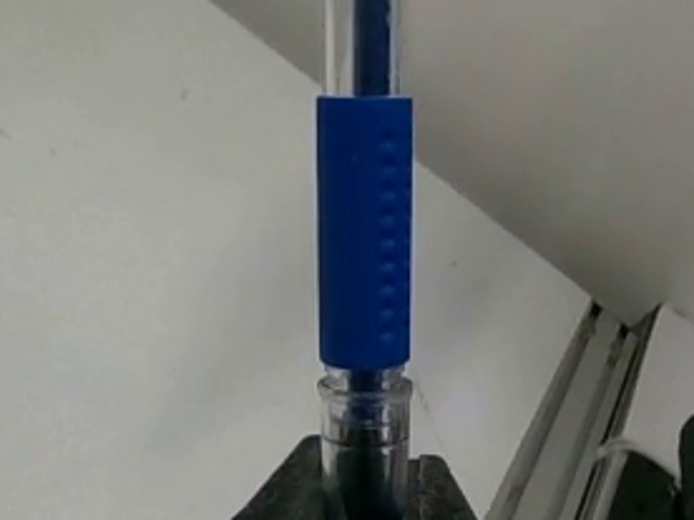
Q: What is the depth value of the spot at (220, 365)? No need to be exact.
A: 56 centimetres
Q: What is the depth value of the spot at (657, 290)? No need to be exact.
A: 83 centimetres
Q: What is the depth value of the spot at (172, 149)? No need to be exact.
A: 68 centimetres
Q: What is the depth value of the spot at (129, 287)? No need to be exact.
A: 58 centimetres
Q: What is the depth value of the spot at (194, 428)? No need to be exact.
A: 53 centimetres
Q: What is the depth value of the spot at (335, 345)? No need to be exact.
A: 11 centimetres
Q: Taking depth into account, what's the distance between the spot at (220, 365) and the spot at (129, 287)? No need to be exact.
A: 7 centimetres
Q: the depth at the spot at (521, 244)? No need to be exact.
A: 80 centimetres
